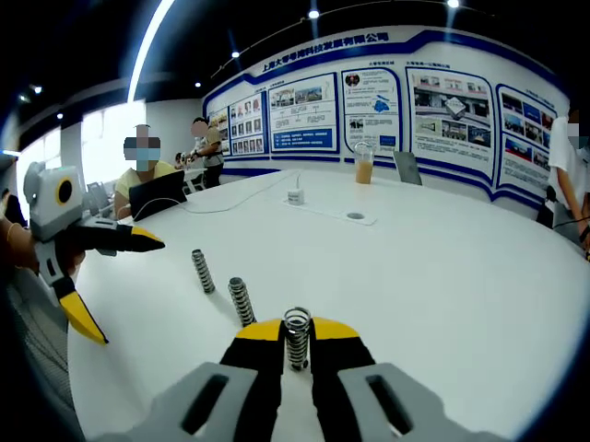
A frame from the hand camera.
The camera depth at point 424,184 is 167 cm.
Point 203,277 and point 158,268 differ in depth, and the closer of them is point 203,277.
Measured from the camera, point 384,318 is 17 cm away.
The range from the camera to point 244,236 is 36 cm.
Measured from the camera, point 448,257 is 25 cm away.
